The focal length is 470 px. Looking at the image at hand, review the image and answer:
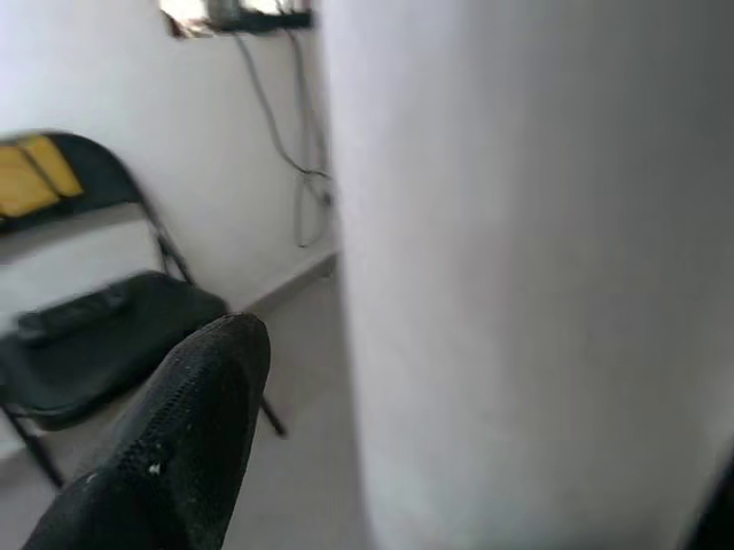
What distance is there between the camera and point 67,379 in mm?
800

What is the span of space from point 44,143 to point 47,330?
345 mm

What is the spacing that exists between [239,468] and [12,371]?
969mm

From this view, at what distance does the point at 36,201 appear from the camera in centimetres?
85.5

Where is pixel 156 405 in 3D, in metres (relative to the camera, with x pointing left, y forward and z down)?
(0.030, 0.065, 0.019)

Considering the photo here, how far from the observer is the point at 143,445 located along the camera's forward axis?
6.0 centimetres

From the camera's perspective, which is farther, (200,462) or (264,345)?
(264,345)

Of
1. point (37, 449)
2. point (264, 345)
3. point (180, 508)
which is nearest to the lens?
point (180, 508)

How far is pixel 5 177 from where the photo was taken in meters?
0.821

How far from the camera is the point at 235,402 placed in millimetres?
77

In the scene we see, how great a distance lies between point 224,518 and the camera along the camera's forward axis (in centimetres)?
7.0

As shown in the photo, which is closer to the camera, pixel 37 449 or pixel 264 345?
pixel 264 345

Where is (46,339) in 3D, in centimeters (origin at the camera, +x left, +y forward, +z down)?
(59.2, 85.0, 12.4)

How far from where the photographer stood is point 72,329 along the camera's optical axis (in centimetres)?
86.4

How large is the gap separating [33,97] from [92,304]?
0.392m

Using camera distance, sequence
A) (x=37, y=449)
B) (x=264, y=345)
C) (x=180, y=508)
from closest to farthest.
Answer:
(x=180, y=508) → (x=264, y=345) → (x=37, y=449)

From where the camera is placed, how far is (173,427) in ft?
0.208

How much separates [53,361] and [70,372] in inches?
1.79

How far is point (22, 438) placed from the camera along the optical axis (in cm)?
85.0

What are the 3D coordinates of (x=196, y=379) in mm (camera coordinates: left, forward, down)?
(26, 71, 17)

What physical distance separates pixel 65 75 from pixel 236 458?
1045 mm
